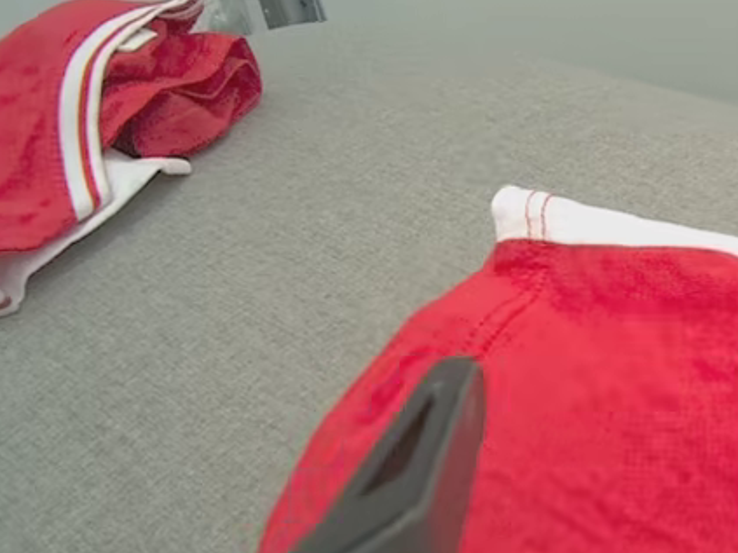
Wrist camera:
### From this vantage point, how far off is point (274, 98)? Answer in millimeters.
Roughly 512 mm from the viewpoint.

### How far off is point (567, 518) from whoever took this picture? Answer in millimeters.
187 mm, roughly.

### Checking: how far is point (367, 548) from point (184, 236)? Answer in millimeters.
Straight line: 332 mm.

